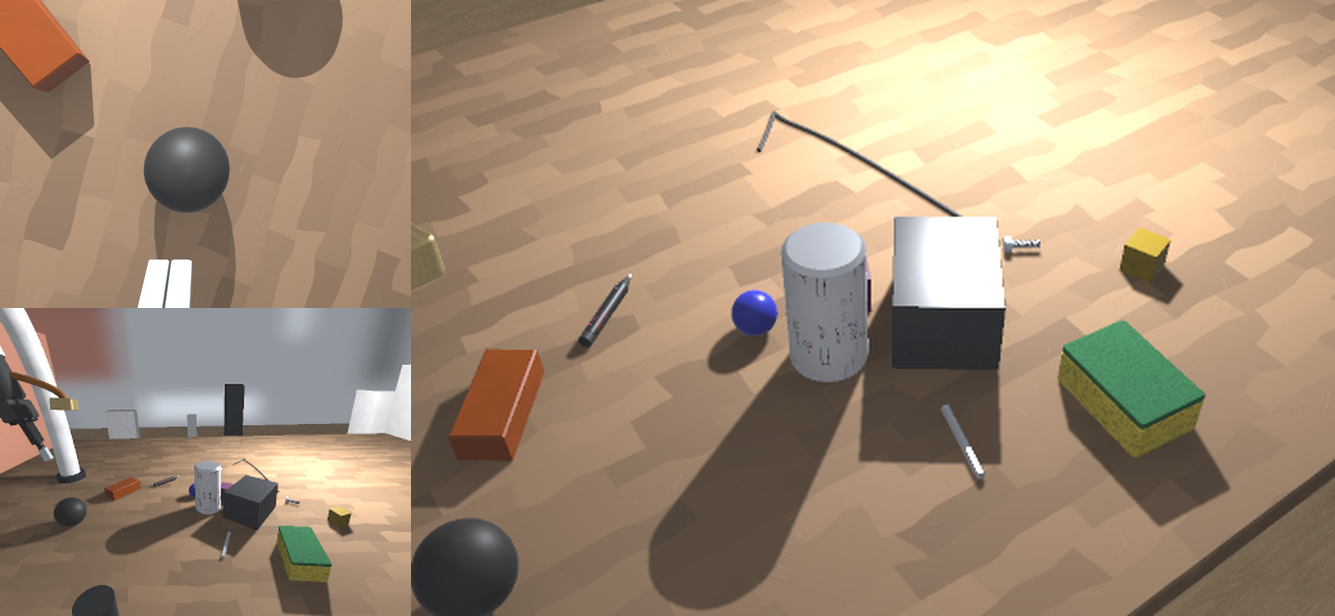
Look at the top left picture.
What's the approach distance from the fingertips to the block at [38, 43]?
14.7 centimeters
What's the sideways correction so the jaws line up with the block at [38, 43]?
10.8 centimeters to the left
